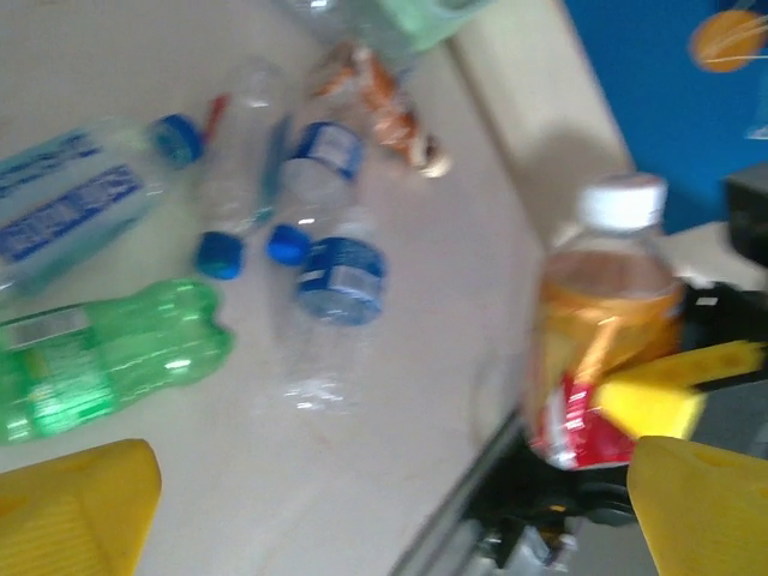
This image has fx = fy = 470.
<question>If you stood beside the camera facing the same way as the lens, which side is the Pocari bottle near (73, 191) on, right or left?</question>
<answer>Left.</answer>
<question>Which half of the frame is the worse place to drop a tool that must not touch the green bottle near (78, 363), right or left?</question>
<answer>Left.</answer>
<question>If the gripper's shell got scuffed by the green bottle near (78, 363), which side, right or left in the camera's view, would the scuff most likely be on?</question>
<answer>Left.</answer>
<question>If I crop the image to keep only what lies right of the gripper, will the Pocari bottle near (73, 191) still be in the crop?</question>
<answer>No.</answer>
